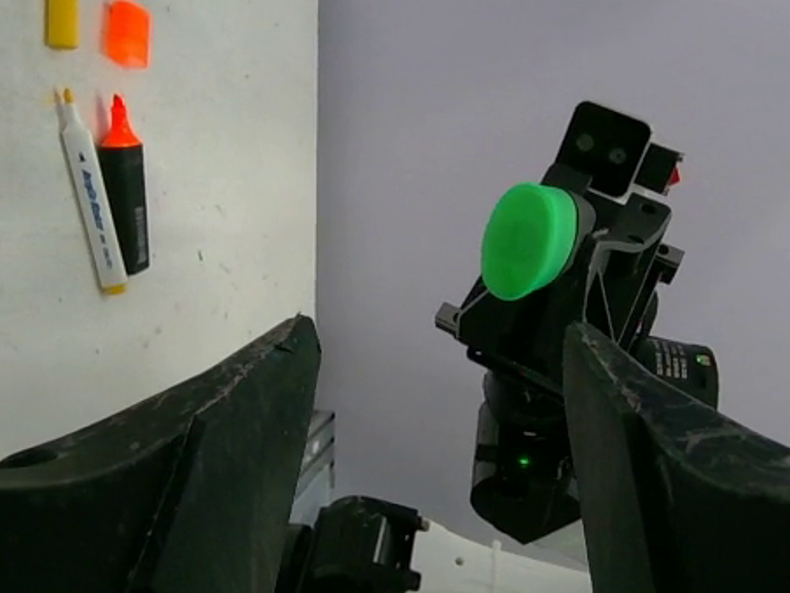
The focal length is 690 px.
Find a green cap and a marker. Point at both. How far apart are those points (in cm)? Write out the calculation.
Green cap: pixel (532, 226), depth ≈ 14.6 cm
Marker: pixel (77, 139), depth ≈ 34.2 cm
Difference in the image plane ≈ 21.5 cm
Depth difference = 34.2 - 14.6 = 19.6 cm
Distance = √(difference in the image plane² + depth difference²) = √(21.5² + 19.6²) = 29.1 cm
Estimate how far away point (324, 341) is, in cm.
81.3
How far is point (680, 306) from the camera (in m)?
0.777
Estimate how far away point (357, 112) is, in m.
0.795
